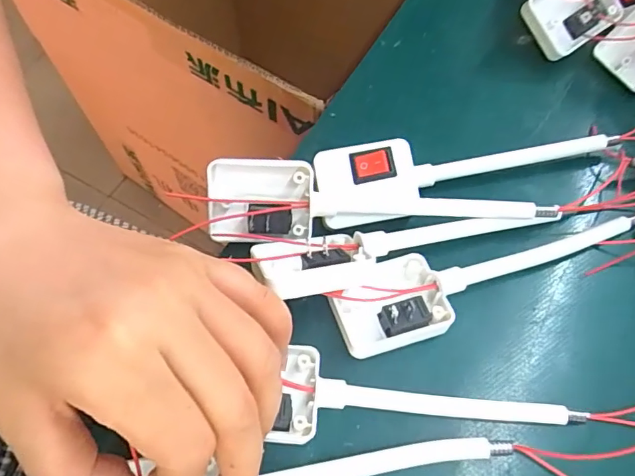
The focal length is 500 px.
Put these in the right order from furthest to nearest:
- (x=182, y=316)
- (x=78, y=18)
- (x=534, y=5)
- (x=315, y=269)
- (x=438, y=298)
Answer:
(x=78, y=18), (x=534, y=5), (x=438, y=298), (x=315, y=269), (x=182, y=316)

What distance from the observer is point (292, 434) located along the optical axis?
19.5cm

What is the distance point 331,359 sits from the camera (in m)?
0.210

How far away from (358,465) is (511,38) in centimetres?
25.1

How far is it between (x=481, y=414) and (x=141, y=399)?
0.140 metres

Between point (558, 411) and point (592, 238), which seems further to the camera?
point (592, 238)

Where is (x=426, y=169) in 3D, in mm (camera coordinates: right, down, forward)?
(54, -34, 248)

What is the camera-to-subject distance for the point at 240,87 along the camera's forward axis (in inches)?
19.22

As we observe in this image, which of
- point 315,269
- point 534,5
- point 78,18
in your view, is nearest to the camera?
point 315,269

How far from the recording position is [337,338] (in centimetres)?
21.4

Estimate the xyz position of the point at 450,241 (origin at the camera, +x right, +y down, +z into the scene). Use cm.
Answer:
(6.2, 0.2, 23.4)

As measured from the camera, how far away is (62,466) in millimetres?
150

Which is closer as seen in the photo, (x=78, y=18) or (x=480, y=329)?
(x=480, y=329)

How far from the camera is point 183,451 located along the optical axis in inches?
5.55

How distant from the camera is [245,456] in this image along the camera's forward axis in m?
0.159

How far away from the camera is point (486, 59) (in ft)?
0.961

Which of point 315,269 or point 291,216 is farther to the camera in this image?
point 291,216

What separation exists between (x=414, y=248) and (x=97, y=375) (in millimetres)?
146

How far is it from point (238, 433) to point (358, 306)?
0.083 meters

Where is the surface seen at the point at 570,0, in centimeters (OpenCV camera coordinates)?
(14.2, -13.3, 28.0)

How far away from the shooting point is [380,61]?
0.951ft

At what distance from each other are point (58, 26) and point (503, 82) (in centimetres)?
57.8

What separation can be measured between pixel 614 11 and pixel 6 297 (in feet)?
1.075
